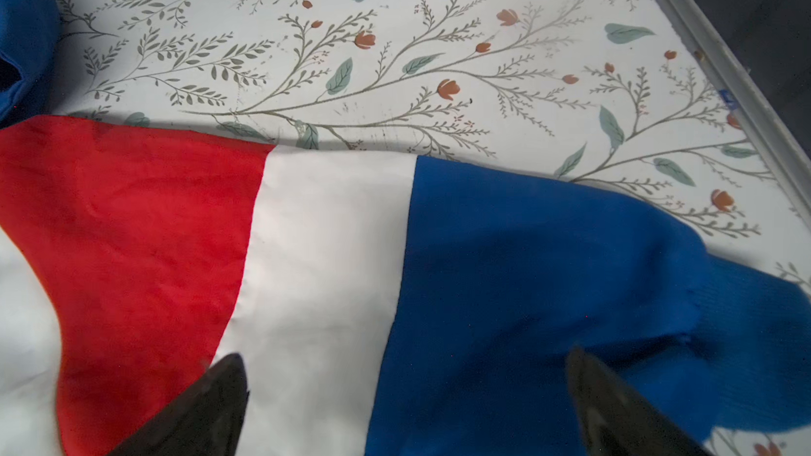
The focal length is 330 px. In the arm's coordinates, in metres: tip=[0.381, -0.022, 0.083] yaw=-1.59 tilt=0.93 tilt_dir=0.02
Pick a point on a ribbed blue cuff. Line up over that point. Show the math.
Ribbed blue cuff: at (751, 330)
Going straight down, the gripper lands at: (424, 373)
Offset right in the picture ~ 0.141 m
Offset up in the picture ~ 0.016 m
Picture right, in the arm's axes = (cos(yaw), sin(yaw)) = (cos(-1.59), sin(-1.59)) = (-0.019, -1.000)
Picture up, in the arm's axes = (-sin(yaw), cos(yaw)) = (1.000, -0.019)
Move = offset right * picture right + offset up * picture up = 0.141 * (-0.019, -1.000) + 0.016 * (1.000, -0.019) = (0.013, -0.141) m
Goal = tip + move = (0.381, -0.022) + (0.013, -0.141) = (0.394, -0.163) m
Length of the move = sqrt(0.013**2 + (-0.141)**2) = 0.142 m
Lined up before moving (within 0.02 m)? 0.142 >= 0.02, so no
